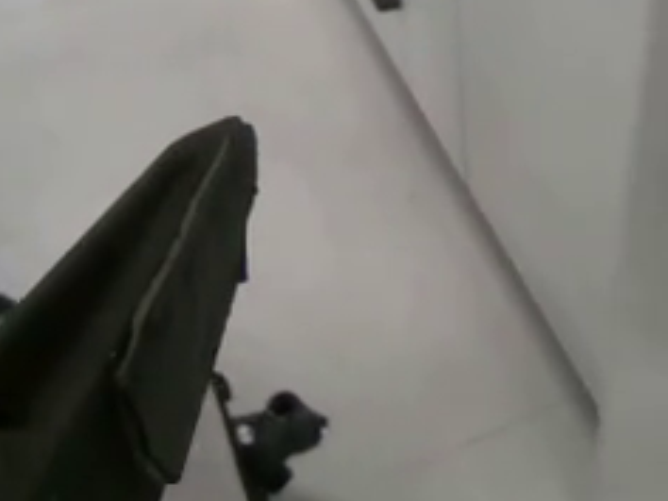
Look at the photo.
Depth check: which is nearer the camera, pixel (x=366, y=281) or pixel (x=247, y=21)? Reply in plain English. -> Looking at pixel (x=366, y=281) and pixel (x=247, y=21), the camera sits closer to pixel (x=366, y=281).
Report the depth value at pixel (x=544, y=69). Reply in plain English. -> The distance from the camera to pixel (x=544, y=69) is 54.9 centimeters.
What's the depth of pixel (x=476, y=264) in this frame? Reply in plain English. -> Looking through the camera, pixel (x=476, y=264) is about 91.2 centimeters away.
